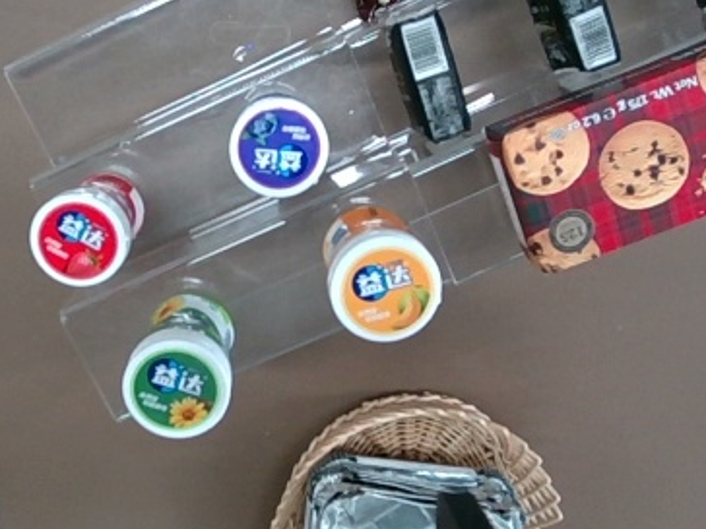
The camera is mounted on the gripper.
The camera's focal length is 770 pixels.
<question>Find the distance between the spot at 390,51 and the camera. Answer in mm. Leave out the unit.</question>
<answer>491</answer>
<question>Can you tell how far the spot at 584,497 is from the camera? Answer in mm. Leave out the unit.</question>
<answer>672</answer>
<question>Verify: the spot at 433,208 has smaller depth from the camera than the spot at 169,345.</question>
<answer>No.</answer>
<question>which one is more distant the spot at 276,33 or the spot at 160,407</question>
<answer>spot at 276,33</answer>
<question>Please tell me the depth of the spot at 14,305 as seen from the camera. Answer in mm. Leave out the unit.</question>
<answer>581</answer>
